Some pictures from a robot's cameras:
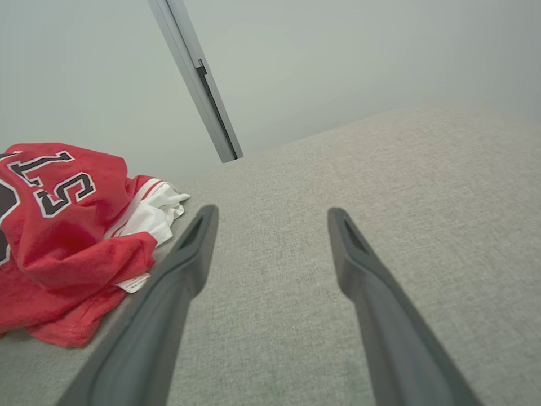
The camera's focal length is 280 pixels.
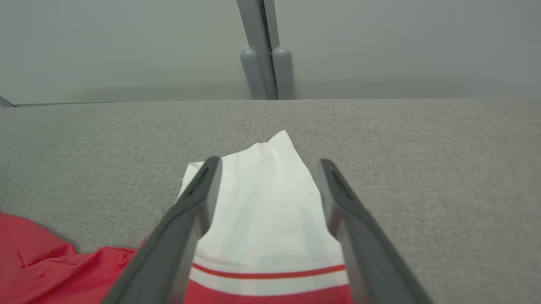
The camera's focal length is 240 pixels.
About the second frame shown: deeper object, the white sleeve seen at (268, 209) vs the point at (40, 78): The point at (40, 78).
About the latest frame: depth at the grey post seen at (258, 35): 480 millimeters.
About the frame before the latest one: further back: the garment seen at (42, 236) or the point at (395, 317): The garment seen at (42, 236).
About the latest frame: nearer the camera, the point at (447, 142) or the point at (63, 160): The point at (447, 142).
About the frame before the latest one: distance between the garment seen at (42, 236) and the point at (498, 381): 293 millimeters.
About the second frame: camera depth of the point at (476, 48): 424 millimeters.
